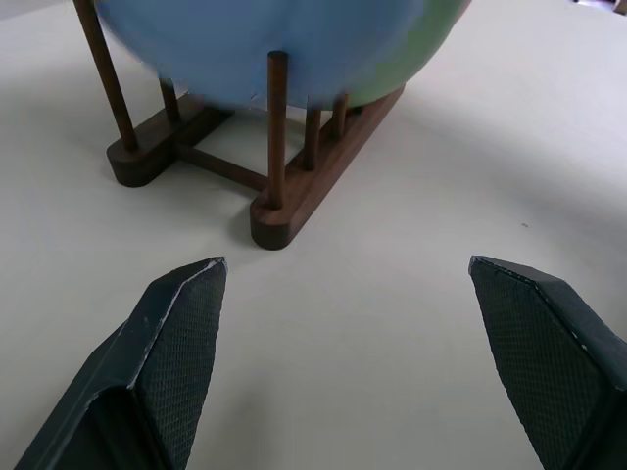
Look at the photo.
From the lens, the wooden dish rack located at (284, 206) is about 7.8in away.
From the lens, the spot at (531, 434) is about 3.0in away.
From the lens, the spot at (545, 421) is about 2.8in away.
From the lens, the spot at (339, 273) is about 7.7in away.
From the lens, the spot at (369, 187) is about 9.5in away.
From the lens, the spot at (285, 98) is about 6.0in away.
